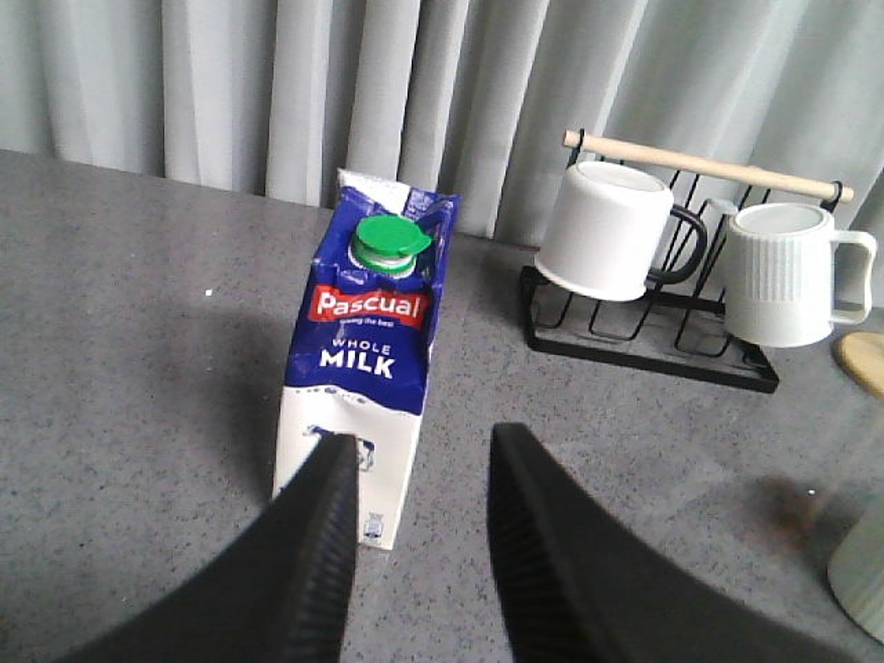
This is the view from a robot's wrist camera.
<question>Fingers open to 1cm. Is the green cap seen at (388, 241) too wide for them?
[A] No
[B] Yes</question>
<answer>[B]</answer>
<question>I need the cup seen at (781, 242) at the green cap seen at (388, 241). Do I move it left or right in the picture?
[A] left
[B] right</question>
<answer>[A]</answer>
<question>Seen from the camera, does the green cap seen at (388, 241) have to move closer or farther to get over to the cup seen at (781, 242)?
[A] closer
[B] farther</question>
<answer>[B]</answer>
